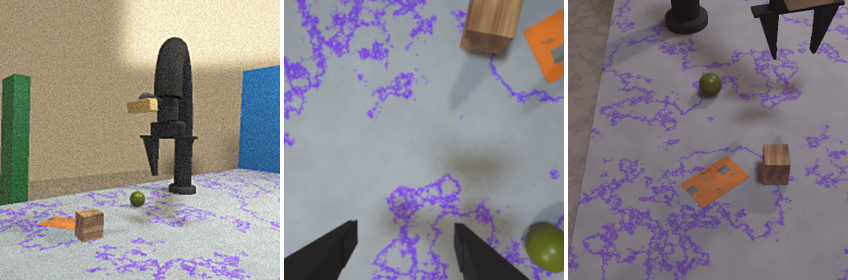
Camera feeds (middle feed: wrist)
(1) From the ball located at column 550, row 248, how far is the point at column 523, row 96? Give it in centimeters. Just the number.
Solution: 13.5
(2) depth from camera for the point at column 333, row 100
Give it in centimeters. Just the number.
Solution: 22.2
(3) From this vantage point, how far off is the block located at column 490, row 24? Give it in centimeters. Just the number.
Solution: 17.0
(4) Tell me how far into the scene the ball located at column 550, row 248 sits, measured from the camera. Give it in centimeters. Just the number.
Solution: 19.7
(5) For this image, determine the depth of the point at column 560, row 252. Give it in centimeters. Just the number.
Solution: 19.5
(6) what is distance between the block located at column 490, row 24 and the point at column 546, row 50
Give it in centimeters. Just the number.
Solution: 7.6
